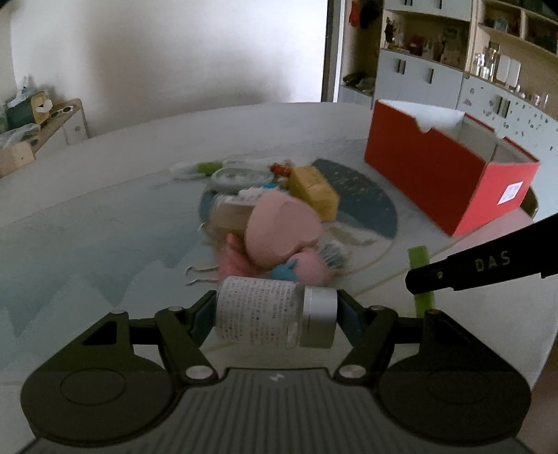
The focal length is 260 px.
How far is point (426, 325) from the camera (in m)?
0.077
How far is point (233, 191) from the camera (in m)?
0.304
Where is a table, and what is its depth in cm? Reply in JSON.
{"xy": [104, 215], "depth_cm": 27.4}
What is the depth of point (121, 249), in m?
0.230
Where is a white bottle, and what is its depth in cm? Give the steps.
Location: (259, 315)
Endpoints: (215, 309), (337, 320)
Size in the image = √((337 − 215)² + (320 − 309)²) = 122 px
True size ≈ 5.6 cm
Depth = focal length × true size / size in the image = 260 × 5.6 / 122 = 11.9 cm
